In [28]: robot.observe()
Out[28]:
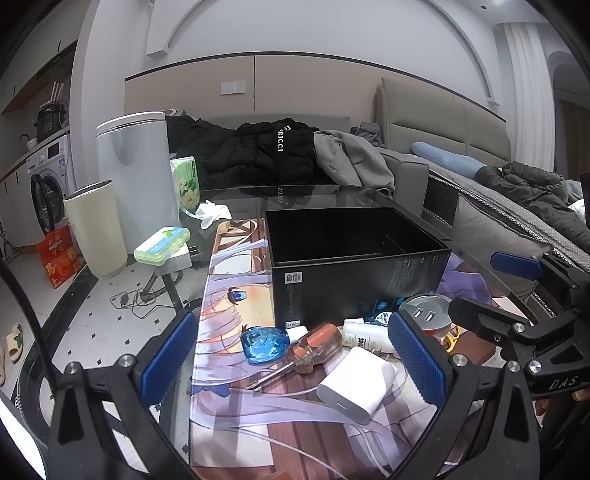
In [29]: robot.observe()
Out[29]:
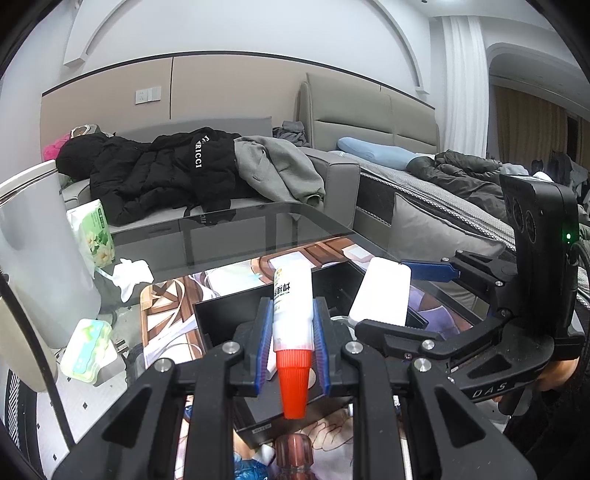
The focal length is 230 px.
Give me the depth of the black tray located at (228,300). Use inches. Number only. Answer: 7.7
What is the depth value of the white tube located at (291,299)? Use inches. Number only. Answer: 4.5
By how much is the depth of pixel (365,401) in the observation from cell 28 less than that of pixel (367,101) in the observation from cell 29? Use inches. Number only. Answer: 54.5
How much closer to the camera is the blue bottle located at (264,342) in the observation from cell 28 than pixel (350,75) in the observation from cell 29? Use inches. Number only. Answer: 49.3
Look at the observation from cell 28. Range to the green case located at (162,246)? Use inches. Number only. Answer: 10.1
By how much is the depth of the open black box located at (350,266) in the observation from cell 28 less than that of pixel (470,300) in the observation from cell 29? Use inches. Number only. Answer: 15.6
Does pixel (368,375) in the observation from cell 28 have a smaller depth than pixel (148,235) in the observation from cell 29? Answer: yep
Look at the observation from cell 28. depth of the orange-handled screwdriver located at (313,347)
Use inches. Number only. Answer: 6.1
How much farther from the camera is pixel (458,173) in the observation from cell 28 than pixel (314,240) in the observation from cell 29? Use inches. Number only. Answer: 23.3
